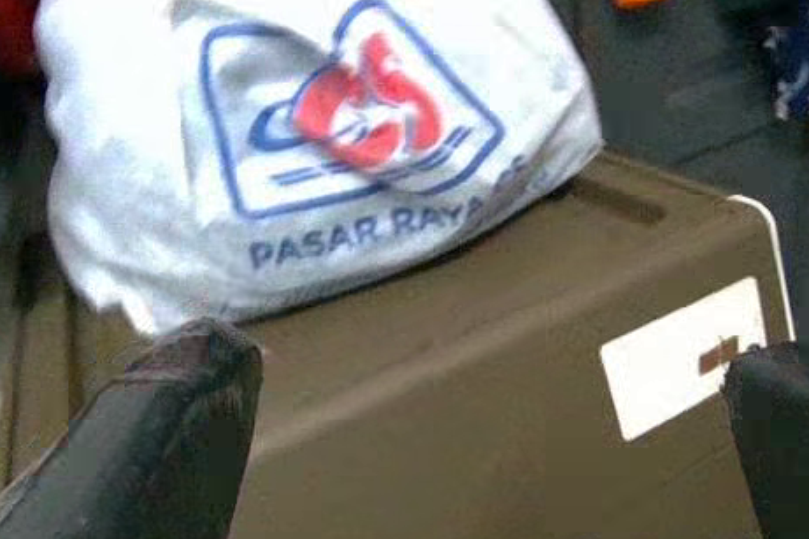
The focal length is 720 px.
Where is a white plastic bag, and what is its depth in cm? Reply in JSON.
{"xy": [299, 102], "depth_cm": 36.2}
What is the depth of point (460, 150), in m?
0.377
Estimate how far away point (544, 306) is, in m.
0.331
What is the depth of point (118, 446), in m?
0.064
